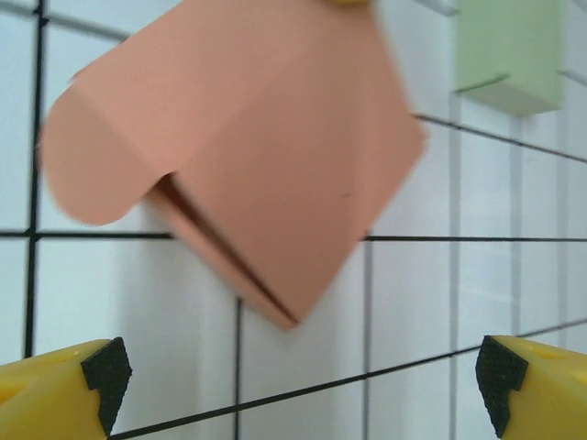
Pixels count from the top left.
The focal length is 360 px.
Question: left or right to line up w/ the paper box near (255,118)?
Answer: left

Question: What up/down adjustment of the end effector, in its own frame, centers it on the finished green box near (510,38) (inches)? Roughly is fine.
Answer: up 3

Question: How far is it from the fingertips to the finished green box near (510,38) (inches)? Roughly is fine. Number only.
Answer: 13

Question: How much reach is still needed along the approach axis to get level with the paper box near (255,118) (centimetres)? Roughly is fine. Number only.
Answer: 9

